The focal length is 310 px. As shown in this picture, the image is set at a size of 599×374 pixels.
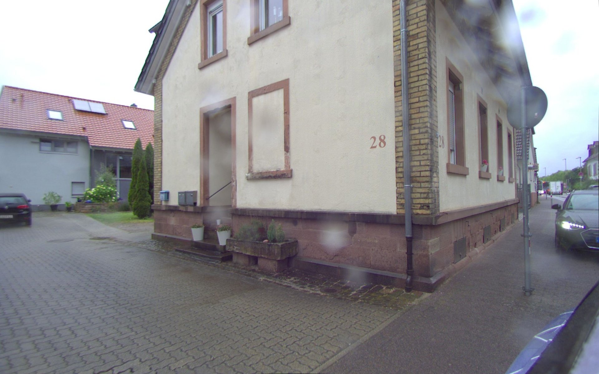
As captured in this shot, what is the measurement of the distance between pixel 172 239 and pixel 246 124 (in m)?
4.59

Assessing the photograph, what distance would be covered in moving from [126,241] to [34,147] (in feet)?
62.7

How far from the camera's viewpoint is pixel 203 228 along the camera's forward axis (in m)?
8.47

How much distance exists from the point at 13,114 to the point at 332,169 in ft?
92.5

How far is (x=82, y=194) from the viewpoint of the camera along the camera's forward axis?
992 inches

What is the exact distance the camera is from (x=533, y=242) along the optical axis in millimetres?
8343

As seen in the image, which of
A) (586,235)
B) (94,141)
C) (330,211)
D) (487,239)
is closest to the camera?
(330,211)

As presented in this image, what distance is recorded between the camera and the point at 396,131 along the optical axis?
16.6 feet

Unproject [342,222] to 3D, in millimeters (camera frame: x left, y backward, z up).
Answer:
(-859, -5673, -700)

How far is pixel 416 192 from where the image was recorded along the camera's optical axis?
4.80m

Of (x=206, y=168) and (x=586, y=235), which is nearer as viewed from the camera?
(x=586, y=235)

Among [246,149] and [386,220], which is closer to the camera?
[386,220]

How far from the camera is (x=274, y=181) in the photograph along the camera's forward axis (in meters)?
6.92

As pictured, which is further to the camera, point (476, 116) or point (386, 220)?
point (476, 116)

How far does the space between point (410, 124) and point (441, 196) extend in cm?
132

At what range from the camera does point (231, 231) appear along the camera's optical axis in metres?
7.65

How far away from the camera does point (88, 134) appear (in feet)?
82.3

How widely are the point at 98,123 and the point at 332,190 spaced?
92.4 ft

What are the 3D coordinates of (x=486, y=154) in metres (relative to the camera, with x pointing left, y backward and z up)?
(-5.31, -8.61, 0.78)

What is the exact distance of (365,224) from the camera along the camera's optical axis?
5388 millimetres

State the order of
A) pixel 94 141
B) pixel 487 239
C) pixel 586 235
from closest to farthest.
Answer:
1. pixel 586 235
2. pixel 487 239
3. pixel 94 141

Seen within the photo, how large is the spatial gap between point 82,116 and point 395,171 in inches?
1192

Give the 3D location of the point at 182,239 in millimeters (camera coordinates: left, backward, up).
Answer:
(3396, -9351, -1629)
